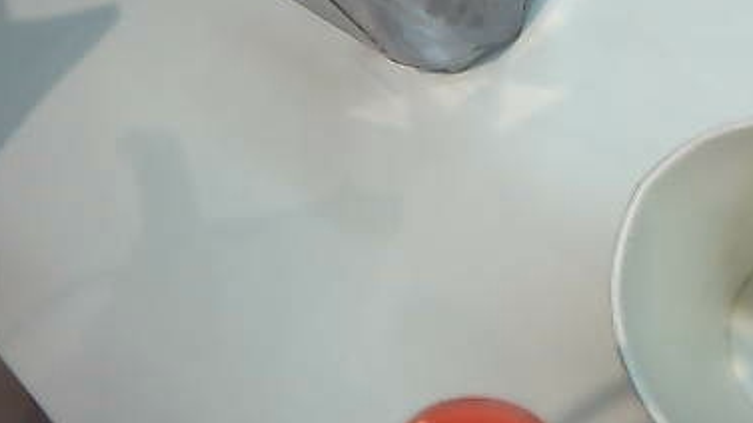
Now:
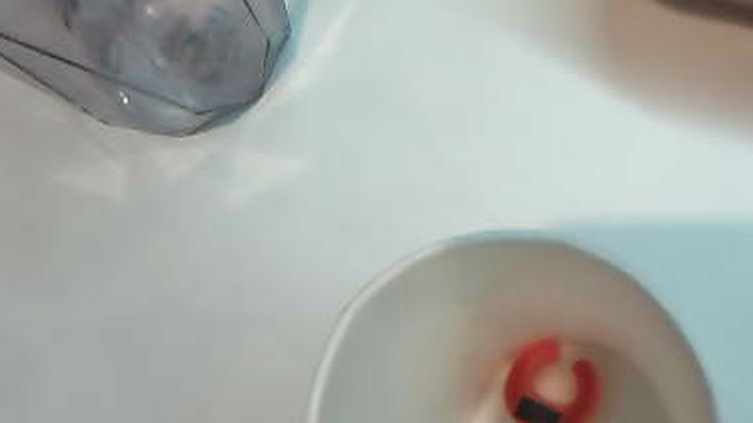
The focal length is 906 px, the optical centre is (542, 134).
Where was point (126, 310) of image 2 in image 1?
[418, 223]
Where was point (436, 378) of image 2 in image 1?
[704, 265]
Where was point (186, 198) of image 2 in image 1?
[462, 127]
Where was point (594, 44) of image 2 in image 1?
out of view
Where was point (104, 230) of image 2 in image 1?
[396, 157]
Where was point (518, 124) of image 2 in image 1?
out of view
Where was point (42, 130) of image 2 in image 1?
[340, 75]
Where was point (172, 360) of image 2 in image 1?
[459, 264]
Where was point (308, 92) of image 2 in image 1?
[562, 31]
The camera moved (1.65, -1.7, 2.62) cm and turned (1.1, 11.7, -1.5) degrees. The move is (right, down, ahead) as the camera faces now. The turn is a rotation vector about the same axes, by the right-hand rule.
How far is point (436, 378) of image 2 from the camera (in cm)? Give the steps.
Same point in image 1: (704, 265)
Lens distortion: small
Without the rotation = (704, 265) rotated by (-1.1, -11.7, 1.5) degrees = (514, 283)
Shift in y = 283 - 378 = -95 px
Pixels from centre = 283 - 134 = 149 px
Depth = (focal length × move down - pixels from centre × move ahead) / shift = (906 × (-1.7) - 149 × 2.62) / (-95) = (-1540.2 - 390.38) / (-95) = -1930.58 / (-95) = 20.3 cm
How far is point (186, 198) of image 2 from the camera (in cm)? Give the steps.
Same point in image 1: (462, 127)
Lens distortion: small
Without the rotation = (462, 127) rotated by (-1.1, -11.7, 1.5) degrees = (269, 140)
Shift in x = 269 - 186 = 83 px
Pixels from centre = 269 - 542 = -273 px
Depth = (focal length × move right - pixels from centre × move ahead) / shift = (906 × 1.65 - (-273) × 2.62) / 83 = (1494.9 - (-715.26)) / 83 = 2210.16 / 83 = 26.6 cm
